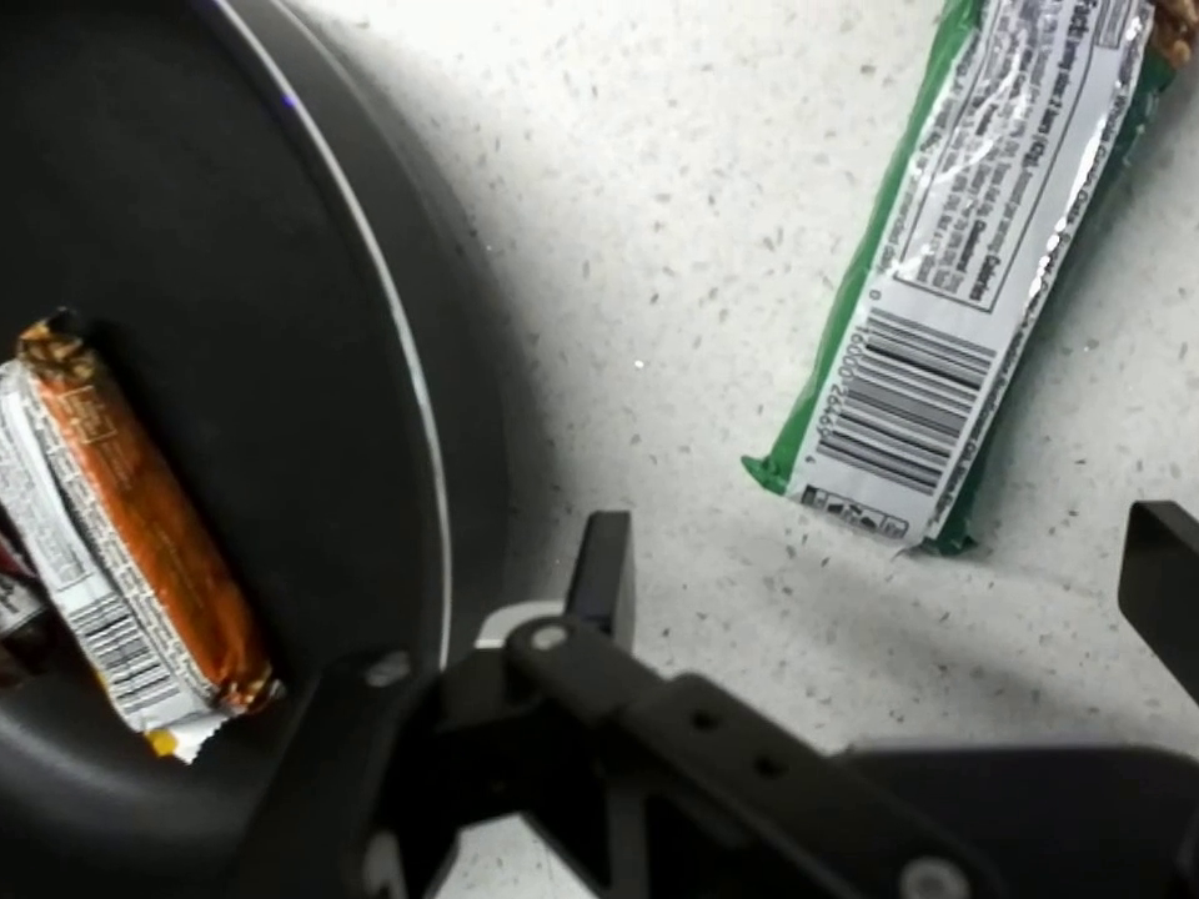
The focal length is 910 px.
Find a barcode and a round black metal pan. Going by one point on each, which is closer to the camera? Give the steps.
Barcode: pixel (913, 372), depth ≈ 17.5 cm
Round black metal pan: pixel (157, 182), depth ≈ 23.6 cm
Depths: 17.5 < 23.6
Answer: barcode
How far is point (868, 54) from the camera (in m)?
0.19
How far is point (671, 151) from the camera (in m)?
0.20
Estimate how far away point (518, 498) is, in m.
0.23
